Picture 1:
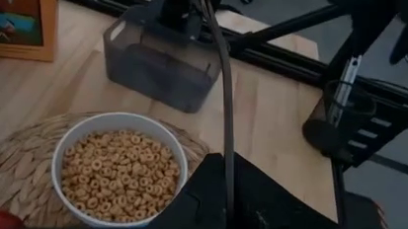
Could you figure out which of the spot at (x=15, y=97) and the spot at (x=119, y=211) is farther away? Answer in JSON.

{"estimate": "spot at (x=15, y=97)"}

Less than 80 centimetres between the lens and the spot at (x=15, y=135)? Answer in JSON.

{"estimate": true}

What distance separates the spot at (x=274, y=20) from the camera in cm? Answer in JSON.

{"estimate_cm": 267}

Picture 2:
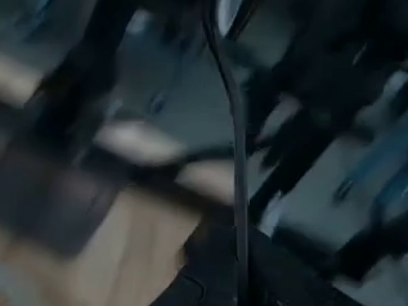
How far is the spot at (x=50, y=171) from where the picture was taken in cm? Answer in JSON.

{"estimate_cm": 62}

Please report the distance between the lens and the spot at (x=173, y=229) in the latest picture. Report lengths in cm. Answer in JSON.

{"estimate_cm": 67}

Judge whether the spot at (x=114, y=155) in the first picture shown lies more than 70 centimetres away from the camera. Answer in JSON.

{"estimate": false}

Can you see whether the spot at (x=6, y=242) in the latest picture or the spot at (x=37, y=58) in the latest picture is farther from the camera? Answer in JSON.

{"estimate": "spot at (x=37, y=58) in the latest picture"}

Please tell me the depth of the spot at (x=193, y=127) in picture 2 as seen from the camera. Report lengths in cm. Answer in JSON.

{"estimate_cm": 292}

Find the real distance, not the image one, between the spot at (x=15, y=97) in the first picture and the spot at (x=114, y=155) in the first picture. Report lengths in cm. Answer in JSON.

{"estimate_cm": 23}

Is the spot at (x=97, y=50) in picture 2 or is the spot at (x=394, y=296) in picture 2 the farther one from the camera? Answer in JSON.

{"estimate": "spot at (x=394, y=296) in picture 2"}

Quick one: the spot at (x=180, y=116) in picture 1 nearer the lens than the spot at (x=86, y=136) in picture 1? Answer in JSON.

{"estimate": false}

